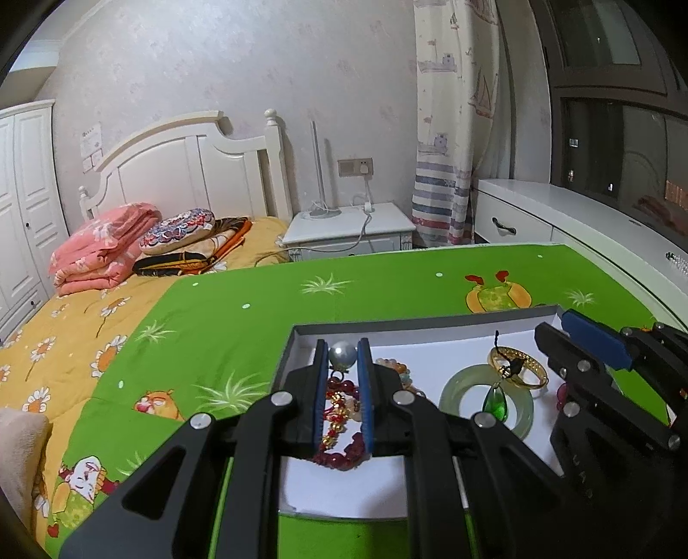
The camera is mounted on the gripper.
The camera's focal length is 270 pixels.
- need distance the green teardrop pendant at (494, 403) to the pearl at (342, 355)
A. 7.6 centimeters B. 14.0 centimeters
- B
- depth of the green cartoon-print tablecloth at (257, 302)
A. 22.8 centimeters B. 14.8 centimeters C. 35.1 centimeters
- C
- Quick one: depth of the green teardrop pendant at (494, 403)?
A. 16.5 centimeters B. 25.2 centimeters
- A
